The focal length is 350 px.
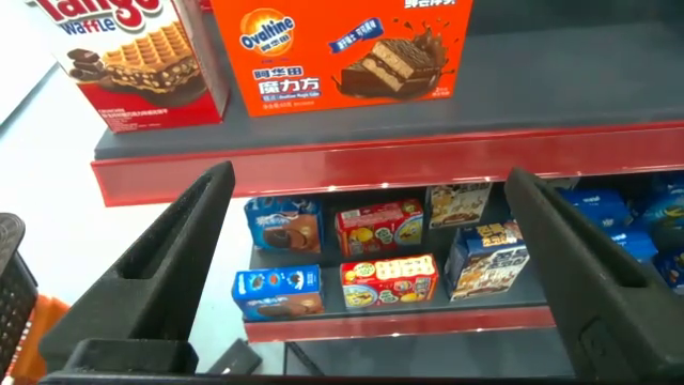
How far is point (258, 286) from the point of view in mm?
509

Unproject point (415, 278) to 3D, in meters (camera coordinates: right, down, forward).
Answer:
(0.108, 0.119, 0.513)

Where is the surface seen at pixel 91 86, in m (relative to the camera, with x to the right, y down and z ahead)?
(-0.177, -0.079, 0.245)

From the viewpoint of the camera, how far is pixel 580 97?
27.5 centimetres

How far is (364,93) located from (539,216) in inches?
7.51

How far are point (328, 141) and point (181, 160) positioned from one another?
0.11 meters

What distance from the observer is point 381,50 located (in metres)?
0.24

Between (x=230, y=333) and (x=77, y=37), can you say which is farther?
(x=230, y=333)

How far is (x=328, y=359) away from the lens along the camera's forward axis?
2.742 feet

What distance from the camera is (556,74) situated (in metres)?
0.30

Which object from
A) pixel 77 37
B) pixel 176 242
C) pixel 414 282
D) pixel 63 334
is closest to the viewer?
pixel 63 334

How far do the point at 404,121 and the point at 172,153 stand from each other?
0.584ft

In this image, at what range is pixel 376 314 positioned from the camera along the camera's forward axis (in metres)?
0.55

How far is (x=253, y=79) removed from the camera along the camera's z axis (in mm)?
255

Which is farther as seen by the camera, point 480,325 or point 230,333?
point 230,333

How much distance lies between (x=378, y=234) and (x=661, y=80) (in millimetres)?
395

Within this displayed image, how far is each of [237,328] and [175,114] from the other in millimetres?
860

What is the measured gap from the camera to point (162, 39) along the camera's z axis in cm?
22.4

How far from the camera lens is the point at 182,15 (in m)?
0.22

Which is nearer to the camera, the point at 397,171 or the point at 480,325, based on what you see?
the point at 397,171

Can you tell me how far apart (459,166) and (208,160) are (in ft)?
0.62

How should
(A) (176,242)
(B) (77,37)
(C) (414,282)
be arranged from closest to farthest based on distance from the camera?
(A) (176,242) → (B) (77,37) → (C) (414,282)

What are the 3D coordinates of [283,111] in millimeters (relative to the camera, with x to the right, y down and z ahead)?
(-46, -68, 278)
